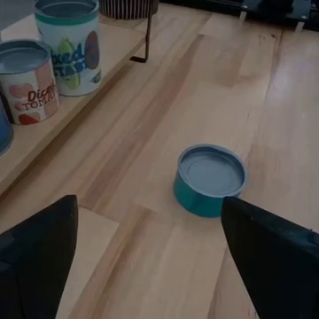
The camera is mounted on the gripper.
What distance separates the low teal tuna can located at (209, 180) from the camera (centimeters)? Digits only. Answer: 27.5
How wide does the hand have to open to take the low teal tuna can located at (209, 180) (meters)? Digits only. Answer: 0.061
